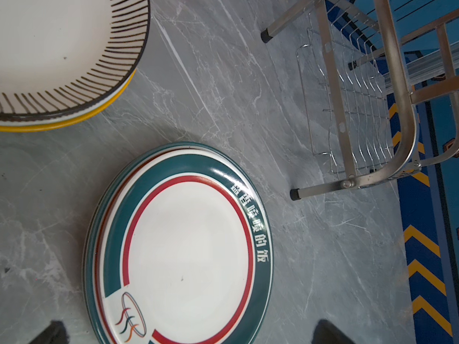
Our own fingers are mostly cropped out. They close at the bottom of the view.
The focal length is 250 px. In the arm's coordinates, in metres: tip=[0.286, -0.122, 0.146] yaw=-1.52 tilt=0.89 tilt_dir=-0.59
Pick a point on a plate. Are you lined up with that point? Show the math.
Plate: pixel (179, 254)
Going straight down, the gripper lands at: (109, 295)
Error right in the image ≈ 0.063 m
Error up in the image ≈ 0.024 m
Image right, in the arm's axes = (cos(yaw), sin(yaw)) = (cos(-1.52), sin(-1.52)) = (0.051, -0.999)
Image up, in the arm's axes = (-sin(yaw), cos(yaw)) = (0.999, 0.051)
Move = error right × image right + error up × image up = 0.063 × (0.051, -0.999) + 0.024 × (0.999, 0.051) = (0.027, -0.062) m
Target = tip + move = (0.286, -0.122) + (0.027, -0.062) = (0.313, -0.184) m
Length of the move = √(0.027² + (-0.062)²) = 0.068 m
Lined up (within 0.02 m)? 0.068 ≥ 0.02, so no
